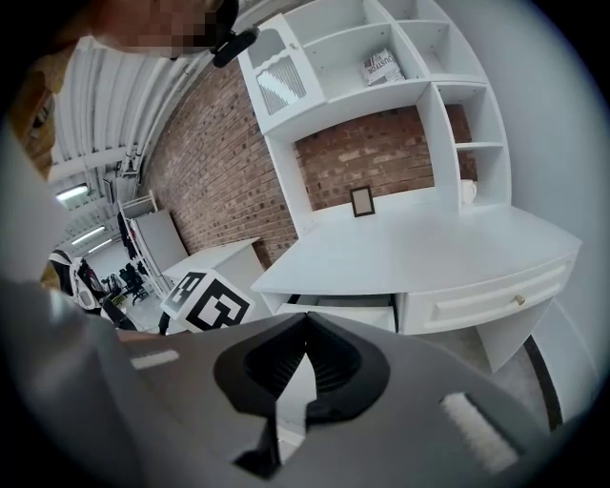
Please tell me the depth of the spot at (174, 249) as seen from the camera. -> approx. 1.66 meters
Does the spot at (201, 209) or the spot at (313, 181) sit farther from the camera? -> the spot at (201, 209)
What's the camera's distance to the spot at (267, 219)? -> approx. 1.11 meters
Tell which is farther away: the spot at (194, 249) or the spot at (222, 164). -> the spot at (194, 249)
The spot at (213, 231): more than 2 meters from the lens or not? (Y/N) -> N
